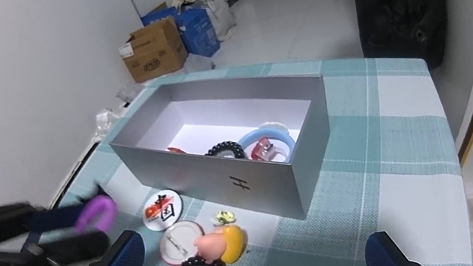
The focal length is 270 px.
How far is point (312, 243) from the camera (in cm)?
17.8
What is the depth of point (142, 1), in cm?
122.3
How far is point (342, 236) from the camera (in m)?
0.17
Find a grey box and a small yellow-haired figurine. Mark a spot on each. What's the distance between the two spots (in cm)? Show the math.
Grey box: at (188, 115), depth ≈ 30.7 cm
Small yellow-haired figurine: at (224, 244), depth ≈ 17.6 cm
Difference across the image ≈ 12.3 cm
Depth difference = 30.7 - 17.6 = 13.1 cm
Total distance = sqrt(difference across the image^2 + depth difference^2) = sqrt(12.3^2 + 13.1^2) = 18.0 cm
